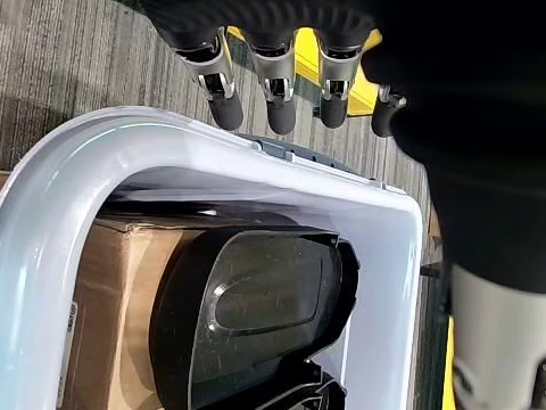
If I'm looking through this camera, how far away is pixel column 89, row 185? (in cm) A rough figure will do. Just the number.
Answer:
13
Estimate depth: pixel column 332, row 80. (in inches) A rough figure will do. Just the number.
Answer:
6
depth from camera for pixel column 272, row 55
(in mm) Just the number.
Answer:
142
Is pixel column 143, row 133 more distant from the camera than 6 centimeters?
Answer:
yes
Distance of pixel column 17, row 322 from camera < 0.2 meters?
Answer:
yes
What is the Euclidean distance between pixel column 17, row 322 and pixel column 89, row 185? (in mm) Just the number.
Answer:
48
